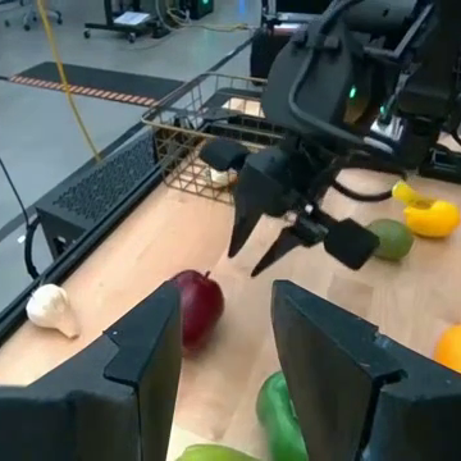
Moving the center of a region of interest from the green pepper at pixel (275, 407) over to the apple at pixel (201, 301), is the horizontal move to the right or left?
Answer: left
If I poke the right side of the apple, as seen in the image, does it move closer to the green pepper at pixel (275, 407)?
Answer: no
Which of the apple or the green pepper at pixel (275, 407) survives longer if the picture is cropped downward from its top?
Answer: the green pepper
